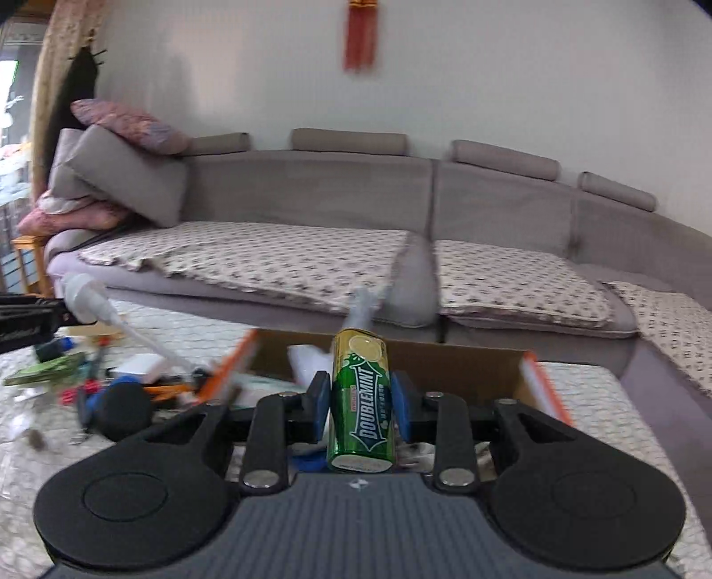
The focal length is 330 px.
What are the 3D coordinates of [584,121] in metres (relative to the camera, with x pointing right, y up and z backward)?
(0.913, 0.768, -0.990)

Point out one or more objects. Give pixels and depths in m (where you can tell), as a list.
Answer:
- black round lid [124, 410]: 0.214 m
- green lime-print pack [45, 369]
- white box [138, 365]: 0.270 m
- green Doublemint can [362, 400]: 0.115 m

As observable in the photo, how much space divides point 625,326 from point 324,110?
124.8 centimetres

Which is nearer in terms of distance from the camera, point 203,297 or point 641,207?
point 203,297

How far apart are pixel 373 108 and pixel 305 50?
1.267 ft

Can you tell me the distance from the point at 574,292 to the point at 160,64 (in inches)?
74.98

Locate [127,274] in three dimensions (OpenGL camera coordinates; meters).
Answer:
(-0.638, 0.088, -0.732)

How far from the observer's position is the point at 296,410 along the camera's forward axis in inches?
3.65

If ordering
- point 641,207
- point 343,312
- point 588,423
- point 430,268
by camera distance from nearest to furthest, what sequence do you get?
1. point 588,423
2. point 343,312
3. point 430,268
4. point 641,207

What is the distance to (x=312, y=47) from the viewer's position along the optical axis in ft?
3.318

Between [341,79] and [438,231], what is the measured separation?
71.0cm

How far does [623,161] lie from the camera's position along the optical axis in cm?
102.3

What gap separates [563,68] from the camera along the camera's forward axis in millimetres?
909

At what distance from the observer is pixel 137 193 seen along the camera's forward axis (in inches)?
36.90

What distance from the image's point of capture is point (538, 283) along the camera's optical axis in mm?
760

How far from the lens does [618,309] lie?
69.3cm

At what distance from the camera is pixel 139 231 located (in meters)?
1.018

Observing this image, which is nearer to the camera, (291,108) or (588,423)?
(588,423)
